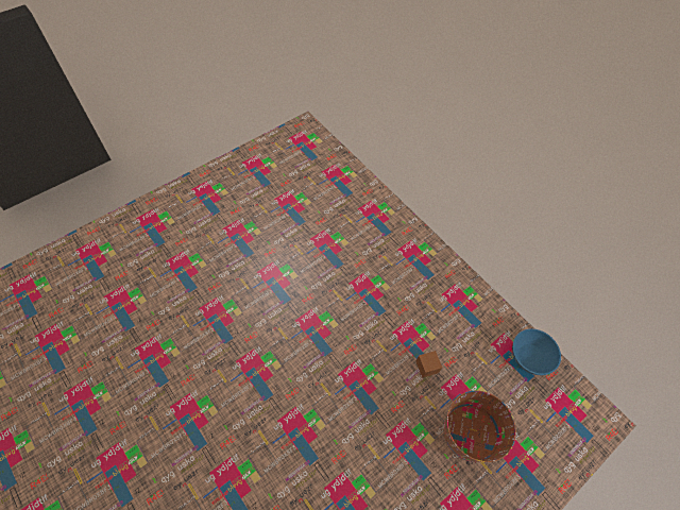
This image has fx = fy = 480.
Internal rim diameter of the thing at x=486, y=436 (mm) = 125
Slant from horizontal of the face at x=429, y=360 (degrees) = 0
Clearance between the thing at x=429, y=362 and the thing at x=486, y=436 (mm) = 74
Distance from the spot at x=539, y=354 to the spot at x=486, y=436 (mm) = 225
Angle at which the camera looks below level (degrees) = 59
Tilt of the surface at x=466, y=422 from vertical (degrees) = 90
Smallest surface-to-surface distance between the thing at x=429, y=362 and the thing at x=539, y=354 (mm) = 161
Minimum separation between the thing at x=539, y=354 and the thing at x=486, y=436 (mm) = 117
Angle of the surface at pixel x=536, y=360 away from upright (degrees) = 89
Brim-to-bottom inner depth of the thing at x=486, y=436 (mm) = 78
